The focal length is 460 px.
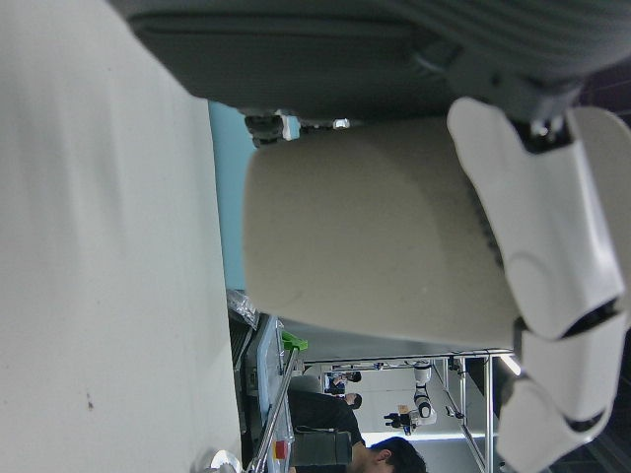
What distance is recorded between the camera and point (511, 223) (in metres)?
0.079

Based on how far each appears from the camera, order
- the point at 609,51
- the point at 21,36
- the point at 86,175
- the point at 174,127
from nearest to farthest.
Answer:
the point at 609,51, the point at 21,36, the point at 86,175, the point at 174,127

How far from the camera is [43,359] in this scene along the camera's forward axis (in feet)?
0.720

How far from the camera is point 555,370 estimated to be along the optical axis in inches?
3.29

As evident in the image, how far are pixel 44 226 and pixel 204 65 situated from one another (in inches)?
7.25

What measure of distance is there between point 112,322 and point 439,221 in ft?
0.814

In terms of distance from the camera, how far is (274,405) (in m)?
0.755

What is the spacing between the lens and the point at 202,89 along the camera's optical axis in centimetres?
9.3

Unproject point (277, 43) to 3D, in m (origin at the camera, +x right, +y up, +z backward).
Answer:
(-0.007, 0.032, -0.077)

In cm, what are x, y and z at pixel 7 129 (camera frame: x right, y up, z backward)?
(-13.8, 4.7, -20.3)

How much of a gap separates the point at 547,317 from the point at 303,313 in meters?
0.059

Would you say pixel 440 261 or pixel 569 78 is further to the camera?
pixel 440 261

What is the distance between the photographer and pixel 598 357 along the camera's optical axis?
79mm

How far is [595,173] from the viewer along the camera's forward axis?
0.097 meters

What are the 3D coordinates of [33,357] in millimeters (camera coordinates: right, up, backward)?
(-132, -57, -212)

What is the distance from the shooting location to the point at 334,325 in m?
0.117

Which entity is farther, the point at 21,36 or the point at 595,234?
the point at 21,36

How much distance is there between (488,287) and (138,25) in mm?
85

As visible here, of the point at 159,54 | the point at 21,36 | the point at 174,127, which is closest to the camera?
the point at 159,54

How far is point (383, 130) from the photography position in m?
0.114

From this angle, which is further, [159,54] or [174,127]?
[174,127]

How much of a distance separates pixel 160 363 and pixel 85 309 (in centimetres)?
11.4
